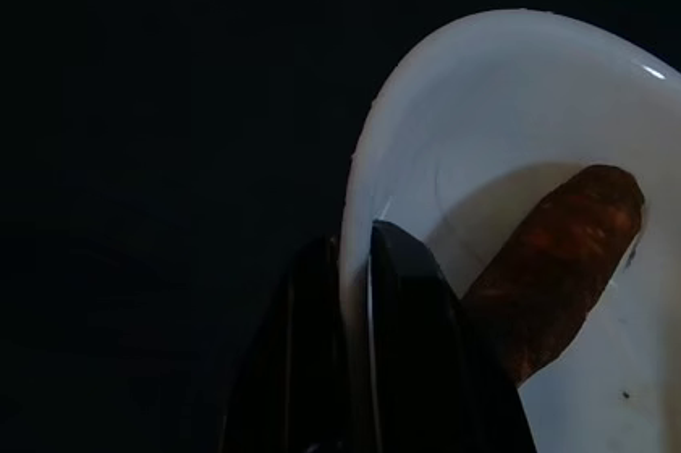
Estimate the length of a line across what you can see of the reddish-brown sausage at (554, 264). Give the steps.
True size ~ 2.5 cm
Endpoints: (513, 231), (598, 298)
Apparent size = sqrt((598 - 513)**2 + (298 - 231)**2) = 108 px
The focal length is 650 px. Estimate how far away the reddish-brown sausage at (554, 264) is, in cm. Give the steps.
Distance = focal length * true size / apparent size = 650 * 2.5 / 108 = 15.0 cm
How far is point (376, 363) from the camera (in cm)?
7.7
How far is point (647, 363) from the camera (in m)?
0.160
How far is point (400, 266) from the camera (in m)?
0.087
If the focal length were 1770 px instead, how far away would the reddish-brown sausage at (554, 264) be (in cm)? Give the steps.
Distance = focal length * true size / apparent size = 1770 * 2.5 / 108 = 41.0 cm
